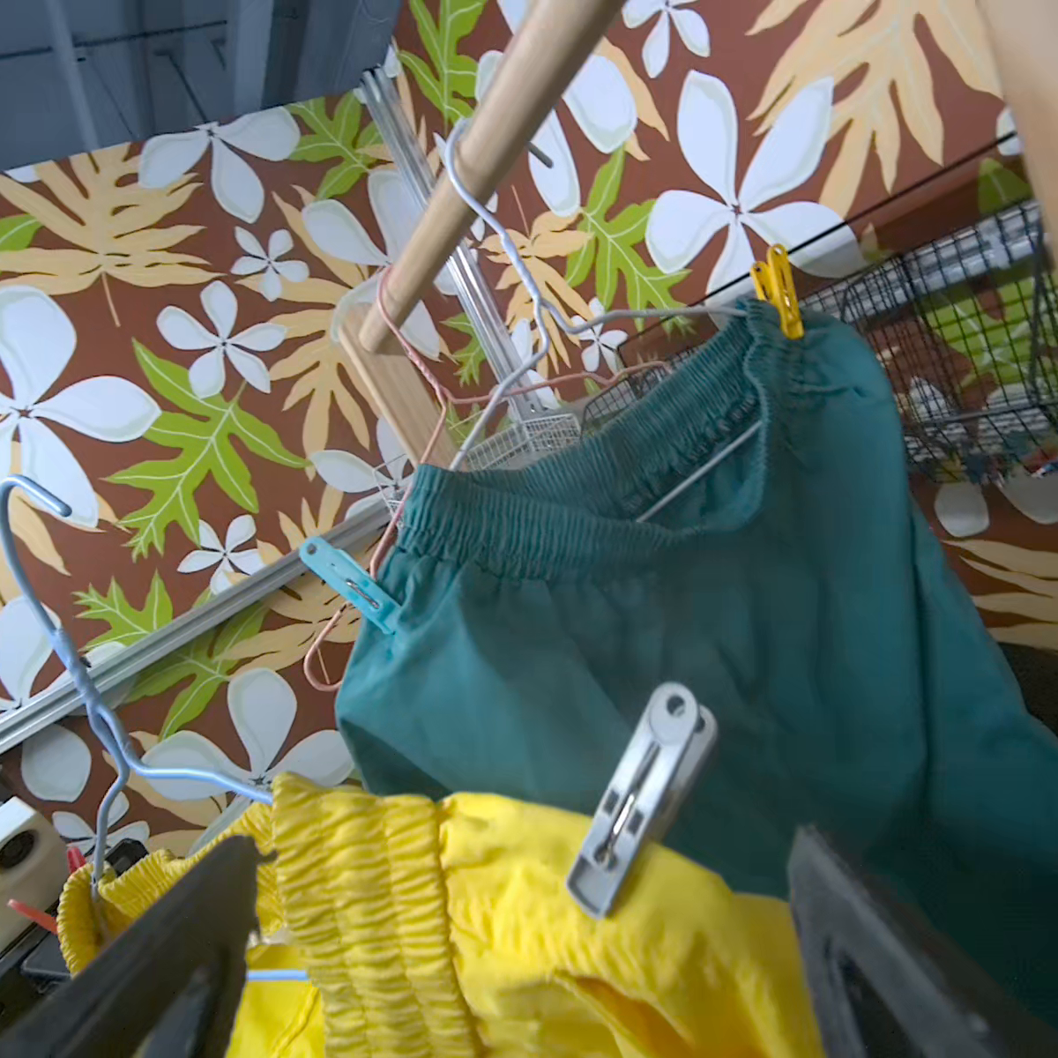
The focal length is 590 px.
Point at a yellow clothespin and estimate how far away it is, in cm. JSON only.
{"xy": [776, 289], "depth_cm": 37.2}
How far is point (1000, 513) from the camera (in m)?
0.50
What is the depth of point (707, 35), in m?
0.50
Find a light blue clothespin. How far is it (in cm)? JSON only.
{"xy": [350, 585], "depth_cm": 26.6}
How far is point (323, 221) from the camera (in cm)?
85.6
